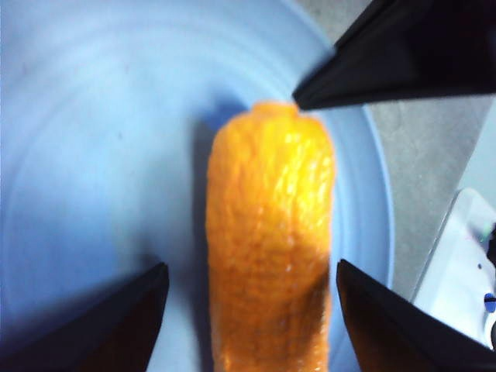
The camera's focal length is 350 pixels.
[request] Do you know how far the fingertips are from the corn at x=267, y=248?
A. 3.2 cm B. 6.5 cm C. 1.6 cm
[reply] C.
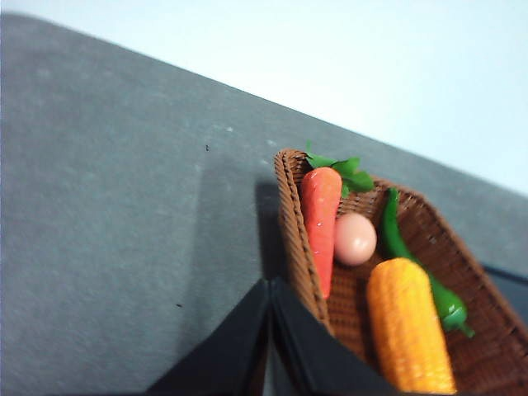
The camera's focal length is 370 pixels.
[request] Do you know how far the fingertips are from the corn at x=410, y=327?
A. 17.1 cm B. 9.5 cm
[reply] A.
